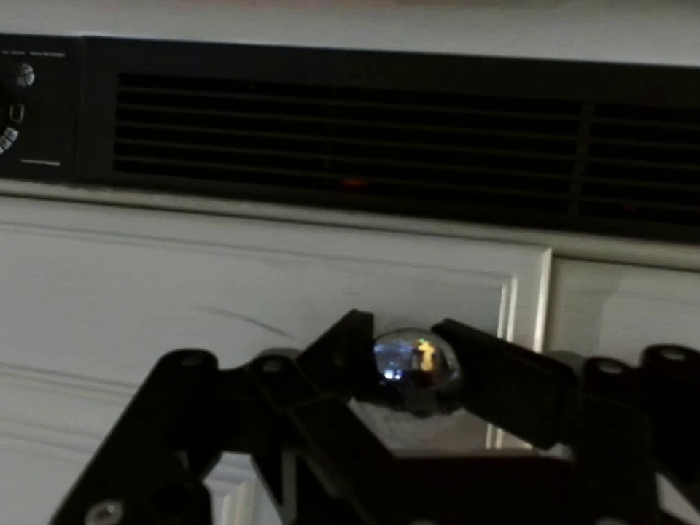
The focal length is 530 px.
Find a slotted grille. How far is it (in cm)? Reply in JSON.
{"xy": [553, 157], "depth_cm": 16.4}
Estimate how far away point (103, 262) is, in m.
0.198
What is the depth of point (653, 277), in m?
0.174
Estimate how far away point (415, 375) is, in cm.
15.0
